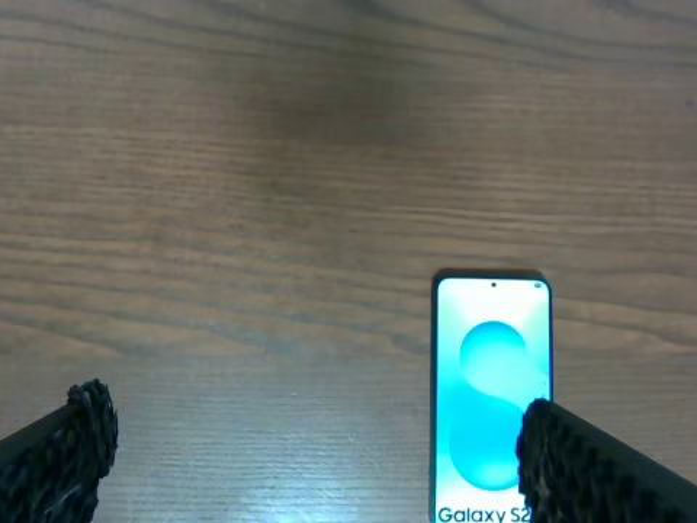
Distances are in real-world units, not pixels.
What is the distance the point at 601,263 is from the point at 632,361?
0.066m

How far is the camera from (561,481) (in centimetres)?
8.5

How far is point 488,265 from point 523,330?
0.046 metres

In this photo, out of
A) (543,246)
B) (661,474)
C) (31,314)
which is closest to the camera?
(661,474)

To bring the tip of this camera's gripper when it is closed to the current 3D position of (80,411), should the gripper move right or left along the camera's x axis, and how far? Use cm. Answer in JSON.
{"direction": "left", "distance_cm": 4.2}

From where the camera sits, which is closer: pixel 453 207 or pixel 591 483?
pixel 591 483

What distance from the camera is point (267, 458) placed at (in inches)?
11.04

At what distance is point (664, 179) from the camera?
33.2 cm

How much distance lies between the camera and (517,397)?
295 millimetres

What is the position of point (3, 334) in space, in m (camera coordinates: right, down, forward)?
(-0.206, 0.044, 0.266)

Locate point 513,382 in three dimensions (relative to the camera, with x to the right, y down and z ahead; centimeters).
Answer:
(10.0, 7.4, 29.5)

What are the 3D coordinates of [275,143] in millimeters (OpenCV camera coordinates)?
(-47, -75, 298)

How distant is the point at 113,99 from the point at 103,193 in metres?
0.061

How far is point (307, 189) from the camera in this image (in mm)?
298

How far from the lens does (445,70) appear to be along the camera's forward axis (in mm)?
318

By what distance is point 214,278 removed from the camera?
0.936 ft

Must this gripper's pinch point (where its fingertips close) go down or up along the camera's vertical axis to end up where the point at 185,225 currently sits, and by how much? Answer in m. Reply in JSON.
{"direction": "up", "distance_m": 0.056}

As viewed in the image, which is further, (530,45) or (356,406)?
(530,45)

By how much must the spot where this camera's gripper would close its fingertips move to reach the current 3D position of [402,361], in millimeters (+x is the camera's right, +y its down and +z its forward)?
(41, 28, 202)

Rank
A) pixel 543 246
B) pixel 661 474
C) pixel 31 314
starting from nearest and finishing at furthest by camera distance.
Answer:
pixel 661 474
pixel 31 314
pixel 543 246

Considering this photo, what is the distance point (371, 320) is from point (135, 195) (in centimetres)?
16.5

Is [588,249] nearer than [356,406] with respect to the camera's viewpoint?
No

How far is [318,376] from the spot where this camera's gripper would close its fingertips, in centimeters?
19.8

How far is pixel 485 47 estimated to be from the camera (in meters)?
0.323

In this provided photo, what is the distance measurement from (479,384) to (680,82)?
25.4cm

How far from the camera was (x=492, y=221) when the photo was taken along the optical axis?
1.026 feet

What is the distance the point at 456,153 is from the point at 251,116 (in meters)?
0.135
